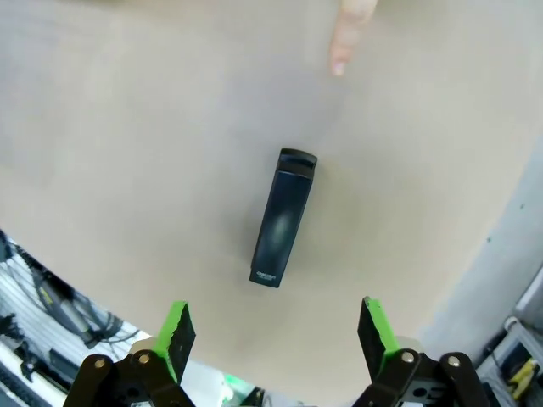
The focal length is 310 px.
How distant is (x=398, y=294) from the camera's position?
29.3cm

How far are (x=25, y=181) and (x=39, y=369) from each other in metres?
0.649

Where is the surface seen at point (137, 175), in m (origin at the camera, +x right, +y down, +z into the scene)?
(-0.133, -0.035, 0.286)

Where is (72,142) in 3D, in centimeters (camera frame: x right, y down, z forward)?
(-21.8, -7.4, 28.4)

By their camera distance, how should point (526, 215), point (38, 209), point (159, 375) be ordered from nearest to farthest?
point (159, 375), point (38, 209), point (526, 215)

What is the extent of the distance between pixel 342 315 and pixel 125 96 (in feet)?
1.032

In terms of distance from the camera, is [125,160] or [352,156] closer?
[352,156]

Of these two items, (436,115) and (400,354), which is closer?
(400,354)

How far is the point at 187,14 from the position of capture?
9.41 inches

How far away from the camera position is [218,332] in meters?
0.329

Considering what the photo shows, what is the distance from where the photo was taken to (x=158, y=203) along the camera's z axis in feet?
0.958

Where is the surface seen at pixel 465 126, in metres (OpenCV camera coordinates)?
(0.182, -0.079, 0.241)

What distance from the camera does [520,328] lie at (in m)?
1.166

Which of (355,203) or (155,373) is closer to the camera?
(155,373)

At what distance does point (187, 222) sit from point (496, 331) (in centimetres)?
180.7

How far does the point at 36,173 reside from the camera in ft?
0.984

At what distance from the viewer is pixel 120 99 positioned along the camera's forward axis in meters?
0.267

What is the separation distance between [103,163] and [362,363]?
0.366m

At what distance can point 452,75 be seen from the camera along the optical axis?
0.230 meters

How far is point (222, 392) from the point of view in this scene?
1.637 ft

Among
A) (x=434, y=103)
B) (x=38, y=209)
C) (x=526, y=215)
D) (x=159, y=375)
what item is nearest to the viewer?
(x=159, y=375)

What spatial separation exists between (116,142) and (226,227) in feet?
0.467

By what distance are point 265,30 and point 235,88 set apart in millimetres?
59
